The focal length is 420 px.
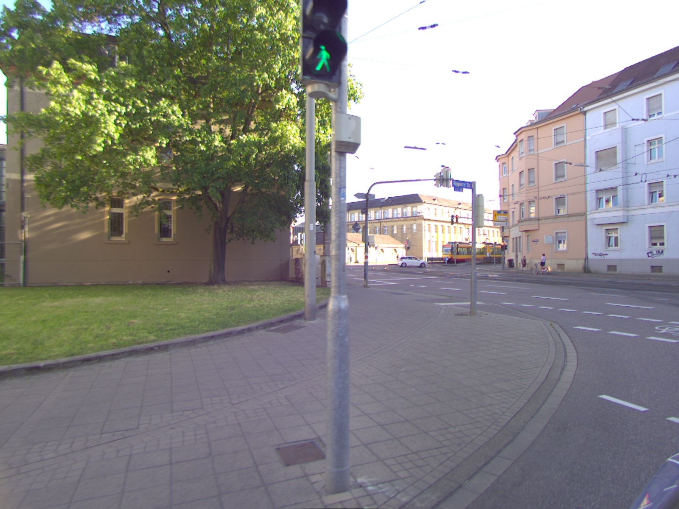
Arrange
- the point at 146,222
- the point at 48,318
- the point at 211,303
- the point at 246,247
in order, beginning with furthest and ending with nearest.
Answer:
the point at 246,247 > the point at 146,222 > the point at 211,303 > the point at 48,318

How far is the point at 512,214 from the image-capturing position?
2184 inches

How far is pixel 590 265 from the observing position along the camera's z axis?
3853 centimetres

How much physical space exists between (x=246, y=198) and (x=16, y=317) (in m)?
10.8

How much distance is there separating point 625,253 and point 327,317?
35388 millimetres

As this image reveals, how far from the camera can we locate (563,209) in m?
41.4

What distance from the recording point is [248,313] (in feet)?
33.1

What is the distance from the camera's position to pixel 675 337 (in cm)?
763

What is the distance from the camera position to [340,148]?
2.76 meters

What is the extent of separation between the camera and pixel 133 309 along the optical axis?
10.6 meters

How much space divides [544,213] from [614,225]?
7510 mm

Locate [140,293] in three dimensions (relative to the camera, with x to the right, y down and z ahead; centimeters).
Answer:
(-683, 128, 1454)

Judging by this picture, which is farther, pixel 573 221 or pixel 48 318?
pixel 573 221

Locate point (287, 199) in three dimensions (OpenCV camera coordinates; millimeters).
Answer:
(-2217, -2233, 17927)

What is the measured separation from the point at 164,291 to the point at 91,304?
3893 mm

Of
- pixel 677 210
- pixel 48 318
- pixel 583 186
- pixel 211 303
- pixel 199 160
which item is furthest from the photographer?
pixel 583 186

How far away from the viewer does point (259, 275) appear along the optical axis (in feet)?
78.0

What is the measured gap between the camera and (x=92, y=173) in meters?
13.7

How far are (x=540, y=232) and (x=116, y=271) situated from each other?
39.4 metres

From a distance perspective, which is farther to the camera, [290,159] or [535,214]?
[535,214]

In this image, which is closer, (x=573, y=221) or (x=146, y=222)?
(x=146, y=222)

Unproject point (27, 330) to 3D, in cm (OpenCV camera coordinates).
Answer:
(-588, 137, 799)

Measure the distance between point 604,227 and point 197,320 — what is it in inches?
1539
